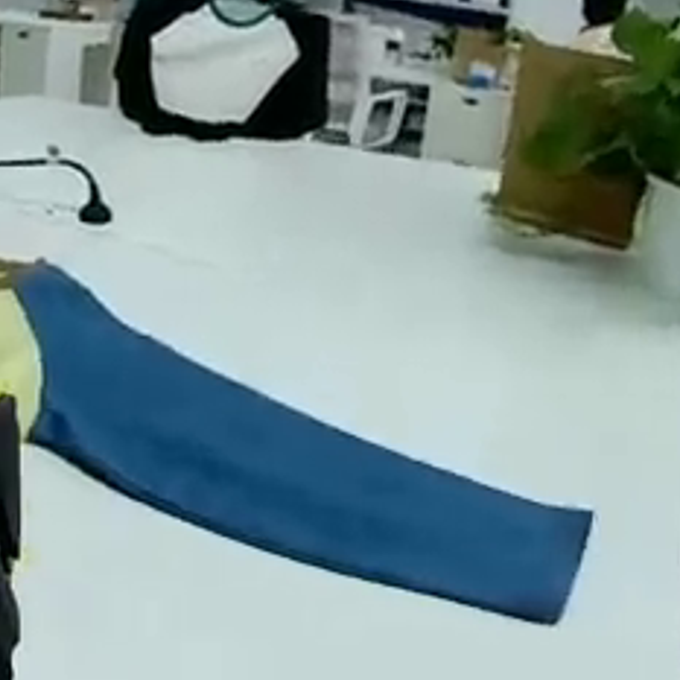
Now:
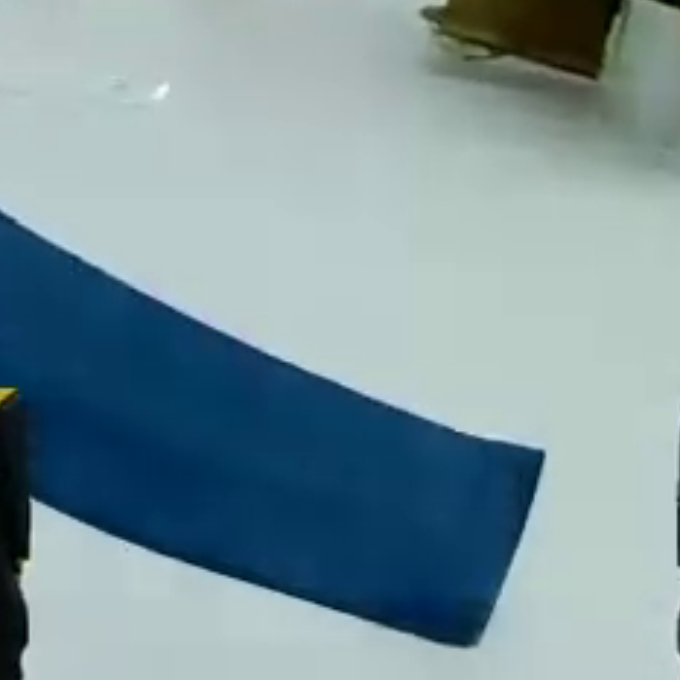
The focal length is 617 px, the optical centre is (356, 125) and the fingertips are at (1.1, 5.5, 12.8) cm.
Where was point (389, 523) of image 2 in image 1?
[484, 558]
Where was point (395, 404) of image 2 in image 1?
[479, 480]
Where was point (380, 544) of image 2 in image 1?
[480, 571]
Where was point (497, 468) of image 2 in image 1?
[556, 524]
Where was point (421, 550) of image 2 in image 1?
[507, 575]
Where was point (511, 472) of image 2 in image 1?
[567, 527]
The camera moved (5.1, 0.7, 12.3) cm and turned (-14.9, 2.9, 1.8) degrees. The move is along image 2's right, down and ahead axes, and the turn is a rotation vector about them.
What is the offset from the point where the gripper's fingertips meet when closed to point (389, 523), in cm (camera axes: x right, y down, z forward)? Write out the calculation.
Match in image 1: (484, 558)
Lens distortion: too large to triangulate
Estimated depth ≈ 17.9 cm
Right of the camera ≈ 1.1 cm
Down from the camera ≈ 13.7 cm
Offset = (right, down, depth) − fingertips = (1.1, 13.7, 17.9) − (1.1, 5.5, 12.8) = (0.0, 8.2, 5.1) cm
Between the fingers? no
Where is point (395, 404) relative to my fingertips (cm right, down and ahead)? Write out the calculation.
Match in image 1: (479, 480)
Lens distortion: too large to triangulate
Estimated depth ≈ 23.6 cm
Right of the camera ≈ 1.6 cm
Down from the camera ≈ 11.5 cm
Offset = (right, down, depth) − fingertips = (1.6, 11.5, 23.6) − (1.1, 5.5, 12.8) = (0.5, 6.0, 10.8) cm
Between the fingers? no
